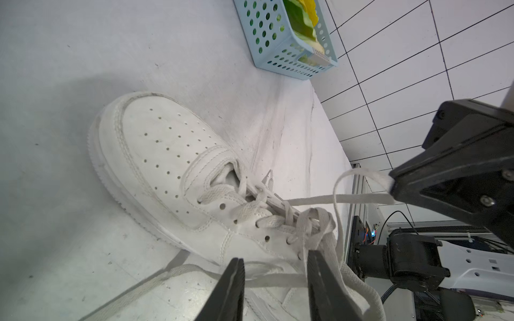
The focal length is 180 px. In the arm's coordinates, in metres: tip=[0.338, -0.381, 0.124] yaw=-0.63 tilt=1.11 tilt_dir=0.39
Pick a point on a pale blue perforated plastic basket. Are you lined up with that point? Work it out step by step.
Pale blue perforated plastic basket: pixel (277, 49)
Where the gripper would land if lowered vertically: (215, 258)
Error right in the picture ≈ 0.067 m
Error up in the picture ≈ 0.257 m
Picture right, in the arm's axes = (cos(yaw), sin(yaw)) = (cos(-0.63), sin(-0.63)) = (0.808, -0.589)
Picture up, in the arm's axes = (-sin(yaw), cos(yaw)) = (0.589, 0.808)
Move = error right * picture right + error up * picture up = 0.067 * (0.808, -0.589) + 0.257 * (0.589, 0.808) = (0.206, 0.168) m
Goal = tip + move = (0.338, -0.381) + (0.206, 0.168) = (0.544, -0.213) m
Length of the move = sqrt(0.206^2 + 0.168^2) = 0.266 m
Lined up (within 0.02 m)? 0.266 >= 0.02, so no
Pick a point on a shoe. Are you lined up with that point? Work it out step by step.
Shoe: pixel (168, 168)
Where the gripper would land if lowered vertically: (215, 258)
Error right in the picture ≈ -0.043 m
Error up in the picture ≈ 0.050 m
Picture right, in the arm's axes = (cos(yaw), sin(yaw)) = (cos(-0.63), sin(-0.63)) = (0.808, -0.589)
Picture up, in the arm's axes = (-sin(yaw), cos(yaw)) = (0.589, 0.808)
Move = error right * picture right + error up * picture up = -0.043 * (0.808, -0.589) + 0.050 * (0.589, 0.808) = (-0.005, 0.066) m
Goal = tip + move = (0.338, -0.381) + (-0.005, 0.066) = (0.333, -0.315) m
Length of the move = sqrt((-0.005)^2 + 0.066^2) = 0.066 m
Lined up (within 0.02 m)? 0.066 >= 0.02, so no
